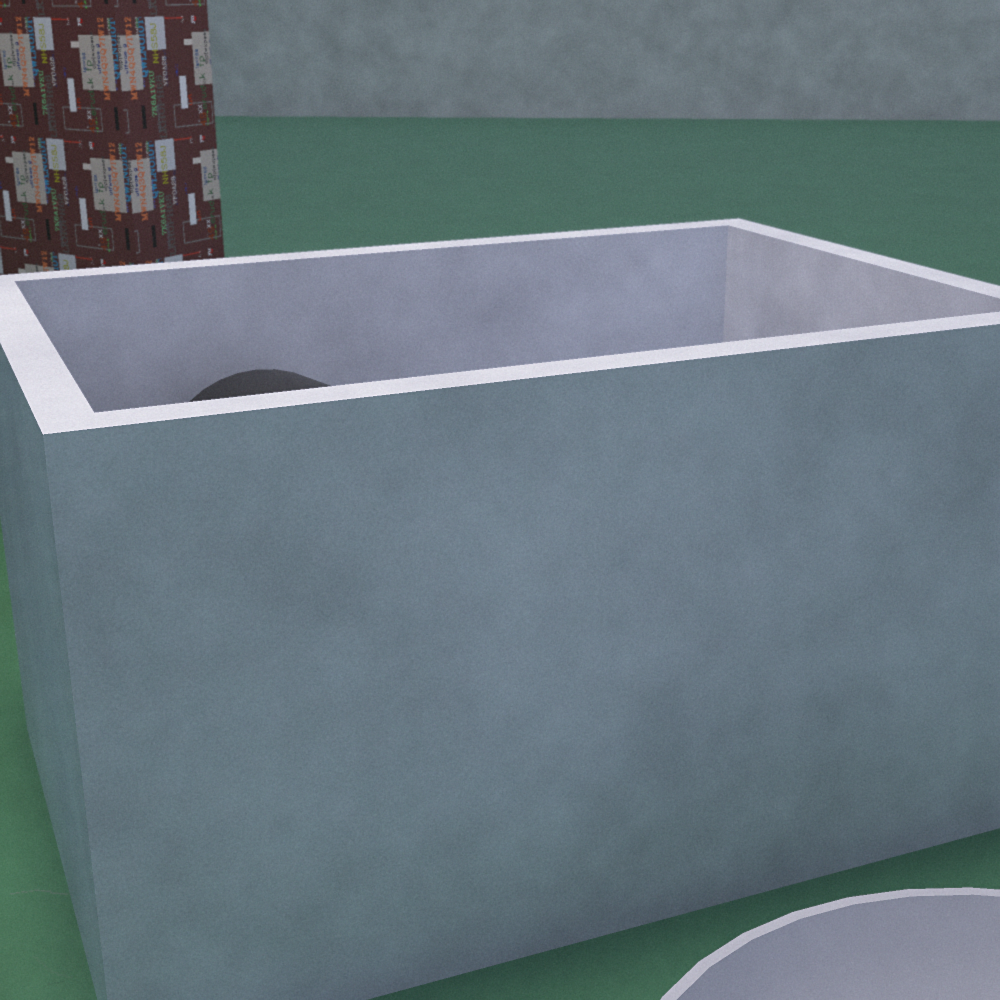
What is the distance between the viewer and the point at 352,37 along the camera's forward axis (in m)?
2.98

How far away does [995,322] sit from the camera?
0.42 m

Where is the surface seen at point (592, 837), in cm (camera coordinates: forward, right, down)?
(42.1, 2.6, 9.6)

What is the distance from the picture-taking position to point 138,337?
515 millimetres

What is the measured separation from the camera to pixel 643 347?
1.953 ft

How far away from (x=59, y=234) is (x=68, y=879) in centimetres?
36.7

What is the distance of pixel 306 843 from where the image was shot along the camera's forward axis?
38.4cm

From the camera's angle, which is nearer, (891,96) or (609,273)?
(609,273)

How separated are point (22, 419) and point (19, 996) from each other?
161 mm

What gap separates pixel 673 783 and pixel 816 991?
0.09m

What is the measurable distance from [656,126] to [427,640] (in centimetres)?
253.9

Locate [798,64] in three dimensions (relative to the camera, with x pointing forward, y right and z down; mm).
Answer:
(2874, 577, -843)

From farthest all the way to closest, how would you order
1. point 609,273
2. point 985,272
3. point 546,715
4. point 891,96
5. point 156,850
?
1. point 891,96
2. point 985,272
3. point 609,273
4. point 546,715
5. point 156,850

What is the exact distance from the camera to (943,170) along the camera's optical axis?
2.13 m

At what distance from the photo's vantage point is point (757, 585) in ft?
1.37

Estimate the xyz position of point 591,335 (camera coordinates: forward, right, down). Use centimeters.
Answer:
(58.4, 3.6, -6.5)

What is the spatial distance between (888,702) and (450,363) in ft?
0.69

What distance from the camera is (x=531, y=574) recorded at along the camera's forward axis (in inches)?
15.20

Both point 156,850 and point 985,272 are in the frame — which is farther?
point 985,272

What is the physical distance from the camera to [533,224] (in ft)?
5.54

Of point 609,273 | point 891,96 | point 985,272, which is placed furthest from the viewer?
point 891,96

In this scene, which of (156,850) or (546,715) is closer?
(156,850)

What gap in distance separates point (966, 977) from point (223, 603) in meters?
0.20
